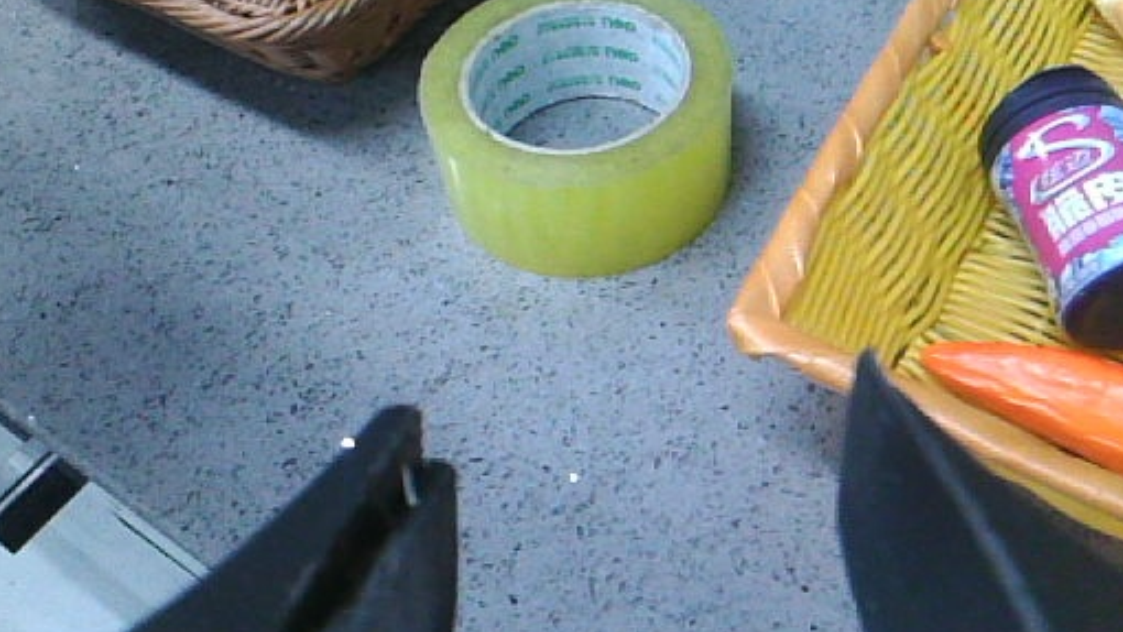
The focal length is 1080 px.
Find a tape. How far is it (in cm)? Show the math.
Location: (613, 205)
Edges: (426, 126), (729, 126)
Size in pixels = 729 - 426 = 303 px
Real size: about 10.4 cm
Depth = focal length * real size / size in pixels = 1080 * 10.4 / 303 = 37.1 cm
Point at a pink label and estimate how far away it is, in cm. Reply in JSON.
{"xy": [1088, 183], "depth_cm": 32.3}
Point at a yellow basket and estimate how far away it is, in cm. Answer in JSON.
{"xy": [892, 254], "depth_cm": 33.3}
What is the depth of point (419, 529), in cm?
10.1
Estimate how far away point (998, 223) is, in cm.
37.3
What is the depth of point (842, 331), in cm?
30.8
